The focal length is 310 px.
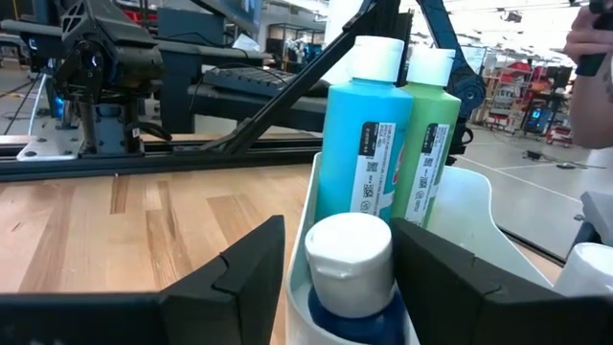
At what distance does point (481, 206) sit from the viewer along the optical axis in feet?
0.774

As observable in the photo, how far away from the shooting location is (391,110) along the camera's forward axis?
0.166 meters

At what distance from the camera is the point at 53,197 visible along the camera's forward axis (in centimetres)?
28.9

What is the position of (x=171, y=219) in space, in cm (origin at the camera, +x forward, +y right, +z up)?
(28.0, -12.4, -4.0)

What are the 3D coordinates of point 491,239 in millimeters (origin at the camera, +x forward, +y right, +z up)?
(218, 129, -45)

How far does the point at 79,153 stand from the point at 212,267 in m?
0.356

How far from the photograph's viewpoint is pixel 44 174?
0.318 meters

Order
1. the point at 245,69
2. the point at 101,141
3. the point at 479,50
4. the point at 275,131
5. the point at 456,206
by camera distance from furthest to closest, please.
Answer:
the point at 479,50
the point at 245,69
the point at 275,131
the point at 101,141
the point at 456,206

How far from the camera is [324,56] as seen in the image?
430mm

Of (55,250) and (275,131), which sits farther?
(275,131)

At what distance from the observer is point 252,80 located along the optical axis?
23.62 inches

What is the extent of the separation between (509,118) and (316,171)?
529.8 cm

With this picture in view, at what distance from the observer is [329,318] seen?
9.5cm

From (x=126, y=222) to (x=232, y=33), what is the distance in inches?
32.47

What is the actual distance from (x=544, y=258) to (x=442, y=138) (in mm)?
200

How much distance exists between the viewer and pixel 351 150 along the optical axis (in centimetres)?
17.5

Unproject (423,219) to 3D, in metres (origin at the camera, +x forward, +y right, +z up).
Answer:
(0.222, 0.082, -0.032)

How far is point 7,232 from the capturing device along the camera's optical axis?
23.5 centimetres

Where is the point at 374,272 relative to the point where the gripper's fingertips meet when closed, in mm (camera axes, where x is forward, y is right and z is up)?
(-20, 9, -9)

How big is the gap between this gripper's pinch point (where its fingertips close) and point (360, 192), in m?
0.072

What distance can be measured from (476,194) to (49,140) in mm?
456

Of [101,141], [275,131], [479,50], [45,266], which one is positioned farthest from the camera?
[479,50]

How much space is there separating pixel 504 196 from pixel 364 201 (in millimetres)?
3082

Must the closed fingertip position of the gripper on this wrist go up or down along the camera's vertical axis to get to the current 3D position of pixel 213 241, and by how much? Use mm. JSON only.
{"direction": "down", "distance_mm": 36}

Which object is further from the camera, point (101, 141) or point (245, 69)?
point (245, 69)

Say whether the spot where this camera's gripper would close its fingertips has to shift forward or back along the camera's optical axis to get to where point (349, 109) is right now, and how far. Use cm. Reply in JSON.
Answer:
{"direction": "forward", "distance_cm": 6.3}

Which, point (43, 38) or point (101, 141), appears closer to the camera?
point (101, 141)
